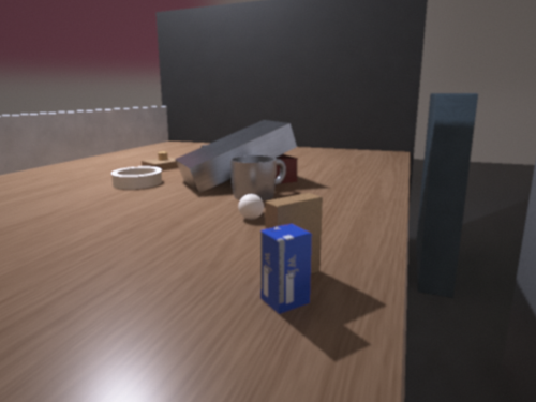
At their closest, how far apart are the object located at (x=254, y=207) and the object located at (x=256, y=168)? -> 4.4 centimetres
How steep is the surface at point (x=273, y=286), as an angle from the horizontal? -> 90°
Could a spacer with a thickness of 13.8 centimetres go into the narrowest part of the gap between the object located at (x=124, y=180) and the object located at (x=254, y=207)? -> yes
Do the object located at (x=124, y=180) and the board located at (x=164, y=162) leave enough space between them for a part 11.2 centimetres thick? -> no
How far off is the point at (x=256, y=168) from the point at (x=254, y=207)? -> 10.3 centimetres
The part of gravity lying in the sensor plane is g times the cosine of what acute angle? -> 16°
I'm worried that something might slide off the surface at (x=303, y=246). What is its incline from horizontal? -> 90°
